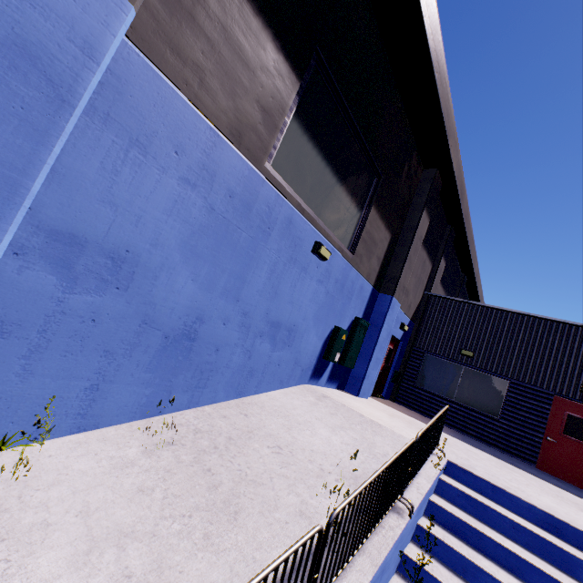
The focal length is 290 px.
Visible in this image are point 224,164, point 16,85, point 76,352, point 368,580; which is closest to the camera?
point 16,85

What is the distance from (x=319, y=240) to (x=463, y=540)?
5.86m

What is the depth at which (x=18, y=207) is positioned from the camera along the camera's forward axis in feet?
8.56

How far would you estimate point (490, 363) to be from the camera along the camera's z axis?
1118 cm

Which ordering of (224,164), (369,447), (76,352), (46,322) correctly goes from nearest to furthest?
(46,322)
(76,352)
(224,164)
(369,447)

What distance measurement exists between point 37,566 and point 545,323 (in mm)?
14075

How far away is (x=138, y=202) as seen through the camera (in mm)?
3801

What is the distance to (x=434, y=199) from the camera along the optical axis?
10.9 meters

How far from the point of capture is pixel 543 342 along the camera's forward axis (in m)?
10.5

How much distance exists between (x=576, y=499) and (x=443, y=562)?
542 cm

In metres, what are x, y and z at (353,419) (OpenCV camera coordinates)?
(1.35, 2.77, 6.31)

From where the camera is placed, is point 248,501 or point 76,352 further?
point 76,352

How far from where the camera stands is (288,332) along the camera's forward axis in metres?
6.75

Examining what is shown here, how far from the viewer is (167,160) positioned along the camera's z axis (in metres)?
3.95

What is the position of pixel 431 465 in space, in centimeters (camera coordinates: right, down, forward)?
(250, 310, 521)

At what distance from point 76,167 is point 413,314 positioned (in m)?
12.3

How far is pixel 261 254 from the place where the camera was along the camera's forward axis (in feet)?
18.4

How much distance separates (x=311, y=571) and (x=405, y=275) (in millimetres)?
9425

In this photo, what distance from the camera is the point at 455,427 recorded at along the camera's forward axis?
11.1 metres

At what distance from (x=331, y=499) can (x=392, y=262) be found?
807 cm

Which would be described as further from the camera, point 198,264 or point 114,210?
point 198,264

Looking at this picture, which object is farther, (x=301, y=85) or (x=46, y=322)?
(x=301, y=85)

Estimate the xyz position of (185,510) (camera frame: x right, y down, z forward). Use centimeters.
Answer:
(-112, 231, 308)
